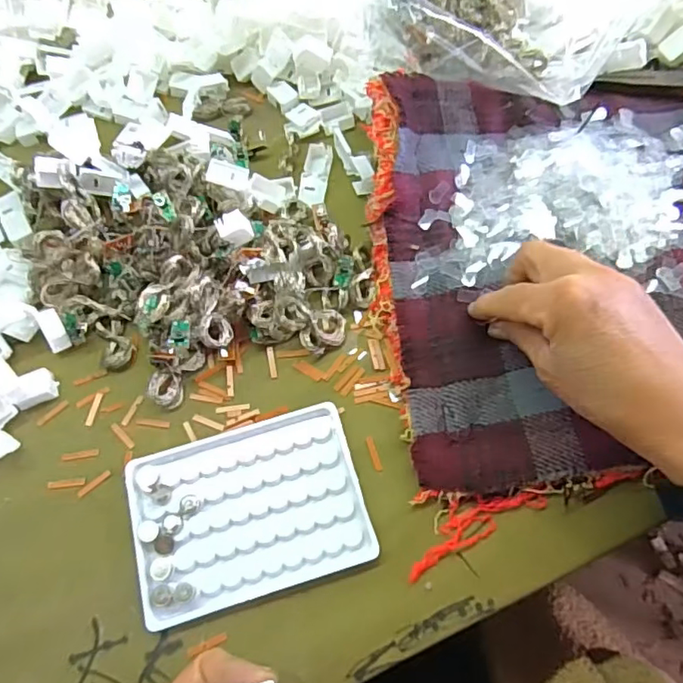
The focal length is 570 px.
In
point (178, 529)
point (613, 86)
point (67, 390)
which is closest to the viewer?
point (178, 529)

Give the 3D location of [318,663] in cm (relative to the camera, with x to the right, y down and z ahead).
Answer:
(-1.2, 16.6, 29.6)

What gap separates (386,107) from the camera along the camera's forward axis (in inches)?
14.96

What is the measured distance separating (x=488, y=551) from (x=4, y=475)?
28.9cm

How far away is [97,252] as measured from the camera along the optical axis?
1.234ft

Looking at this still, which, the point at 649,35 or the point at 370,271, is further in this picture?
the point at 649,35

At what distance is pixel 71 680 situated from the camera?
0.982ft

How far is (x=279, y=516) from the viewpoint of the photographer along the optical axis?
12.91 inches

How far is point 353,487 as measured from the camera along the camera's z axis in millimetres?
329

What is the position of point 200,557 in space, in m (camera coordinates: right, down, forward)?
(-0.079, 0.120, 0.319)

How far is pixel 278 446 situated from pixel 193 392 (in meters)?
0.068

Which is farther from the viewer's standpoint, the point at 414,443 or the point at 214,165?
the point at 214,165

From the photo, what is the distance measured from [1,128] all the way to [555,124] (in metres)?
0.428

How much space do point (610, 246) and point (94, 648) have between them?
386mm

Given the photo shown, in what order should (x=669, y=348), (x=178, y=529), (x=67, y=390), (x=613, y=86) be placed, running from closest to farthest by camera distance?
(x=669, y=348), (x=178, y=529), (x=67, y=390), (x=613, y=86)

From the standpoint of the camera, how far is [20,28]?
471mm

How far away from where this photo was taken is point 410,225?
1.250 feet

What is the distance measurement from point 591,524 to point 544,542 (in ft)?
0.095

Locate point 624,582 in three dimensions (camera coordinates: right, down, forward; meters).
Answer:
(0.490, 0.418, 0.994)

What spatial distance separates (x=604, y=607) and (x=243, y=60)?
39.41 inches

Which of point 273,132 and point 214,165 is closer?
point 214,165

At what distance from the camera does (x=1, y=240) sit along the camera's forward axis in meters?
0.415

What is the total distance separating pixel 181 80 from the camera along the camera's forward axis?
475 mm
